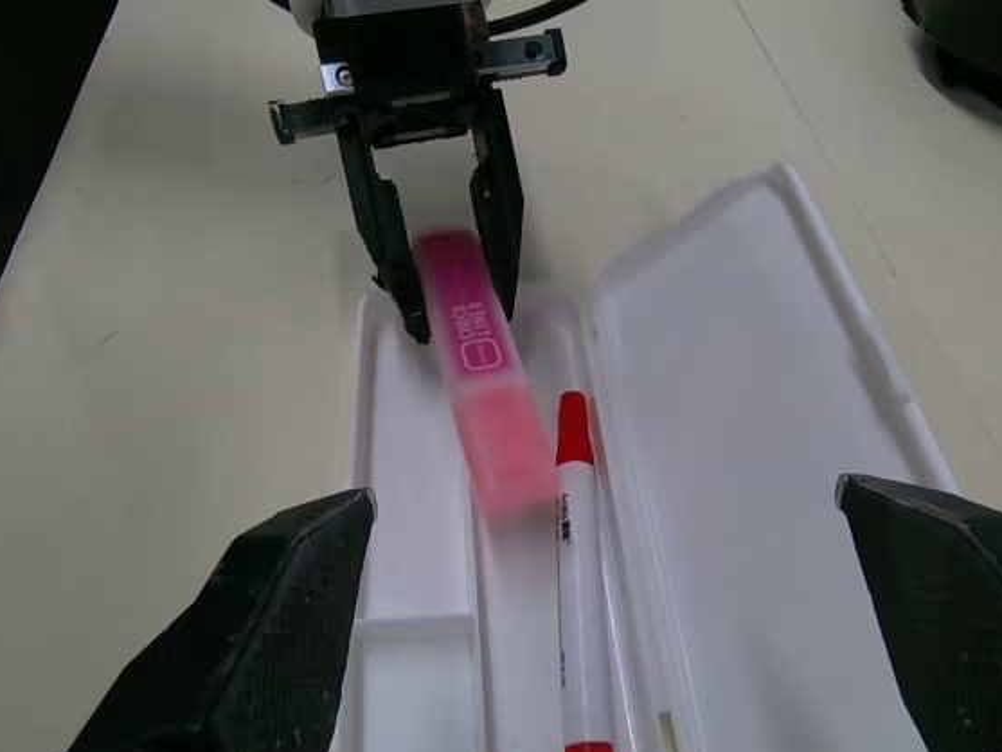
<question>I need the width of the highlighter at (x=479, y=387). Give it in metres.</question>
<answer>The highlighter at (x=479, y=387) measures 0.026 m across.</answer>
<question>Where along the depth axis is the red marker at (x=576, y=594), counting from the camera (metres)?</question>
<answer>Measured from the camera, the red marker at (x=576, y=594) is 0.219 m away.</answer>
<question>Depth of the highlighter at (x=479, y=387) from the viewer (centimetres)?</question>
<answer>The depth of the highlighter at (x=479, y=387) is 23.0 cm.</answer>
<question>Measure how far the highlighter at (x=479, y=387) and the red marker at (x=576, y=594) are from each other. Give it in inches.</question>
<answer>A string stretched from the highlighter at (x=479, y=387) to the red marker at (x=576, y=594) would measure 2.9 in.</answer>
